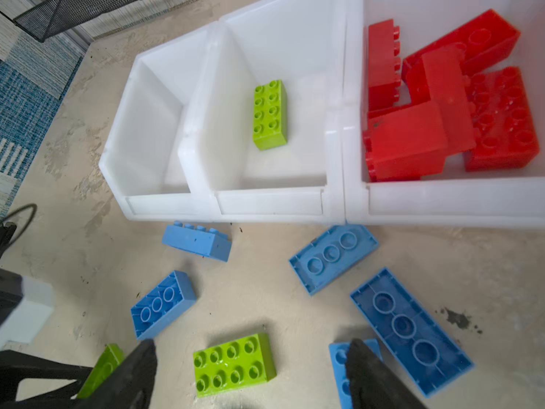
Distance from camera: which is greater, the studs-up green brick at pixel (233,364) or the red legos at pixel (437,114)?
studs-up green brick

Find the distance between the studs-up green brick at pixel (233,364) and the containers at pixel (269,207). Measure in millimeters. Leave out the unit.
119

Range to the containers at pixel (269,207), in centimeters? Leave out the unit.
20.2

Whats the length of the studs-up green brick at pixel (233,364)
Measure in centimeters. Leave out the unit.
6.6

